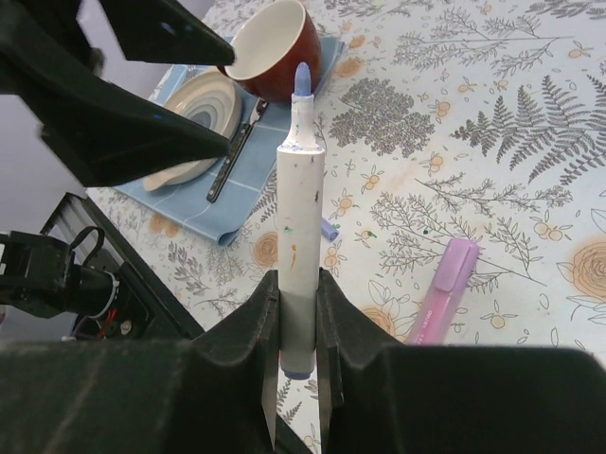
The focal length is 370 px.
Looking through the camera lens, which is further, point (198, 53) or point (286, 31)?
point (286, 31)

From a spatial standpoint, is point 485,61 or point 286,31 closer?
point 485,61

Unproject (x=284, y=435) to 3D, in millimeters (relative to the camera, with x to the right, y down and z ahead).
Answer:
(-16, 175, 316)

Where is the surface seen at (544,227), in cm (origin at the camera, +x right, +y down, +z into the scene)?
(17.9, -0.3, 27.3)

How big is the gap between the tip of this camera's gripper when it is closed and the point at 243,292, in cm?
26.3

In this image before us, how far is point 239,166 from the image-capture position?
1.572ft

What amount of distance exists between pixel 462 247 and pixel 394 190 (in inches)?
3.61

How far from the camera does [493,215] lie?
0.969ft

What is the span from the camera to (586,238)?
0.257m

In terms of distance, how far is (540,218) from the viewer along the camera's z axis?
277mm

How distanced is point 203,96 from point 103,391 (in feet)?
1.967

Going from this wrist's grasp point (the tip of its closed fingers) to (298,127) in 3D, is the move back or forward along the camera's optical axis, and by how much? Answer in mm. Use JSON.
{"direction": "back", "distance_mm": 54}

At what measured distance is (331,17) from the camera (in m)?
0.499

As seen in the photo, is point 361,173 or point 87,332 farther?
point 87,332

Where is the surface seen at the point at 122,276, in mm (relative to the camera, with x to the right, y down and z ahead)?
(-257, 65, 525)

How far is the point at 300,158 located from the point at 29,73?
12.6 cm

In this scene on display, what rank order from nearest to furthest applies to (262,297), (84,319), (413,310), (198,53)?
1. (262,297)
2. (198,53)
3. (413,310)
4. (84,319)

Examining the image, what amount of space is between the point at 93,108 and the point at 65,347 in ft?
0.551

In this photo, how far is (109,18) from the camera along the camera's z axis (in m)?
0.229

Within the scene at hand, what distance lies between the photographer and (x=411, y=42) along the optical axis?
0.409 m

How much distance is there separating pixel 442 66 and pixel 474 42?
0.037 m

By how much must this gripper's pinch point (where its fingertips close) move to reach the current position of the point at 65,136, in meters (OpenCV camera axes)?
(-0.114, -0.065, 0.029)

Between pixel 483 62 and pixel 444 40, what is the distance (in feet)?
0.189

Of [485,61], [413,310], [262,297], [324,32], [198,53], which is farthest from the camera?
[324,32]

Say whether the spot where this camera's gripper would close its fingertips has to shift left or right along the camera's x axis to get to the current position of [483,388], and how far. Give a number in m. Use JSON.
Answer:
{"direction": "right", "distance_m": 0.017}

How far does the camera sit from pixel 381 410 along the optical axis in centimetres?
3.9

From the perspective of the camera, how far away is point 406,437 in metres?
0.031
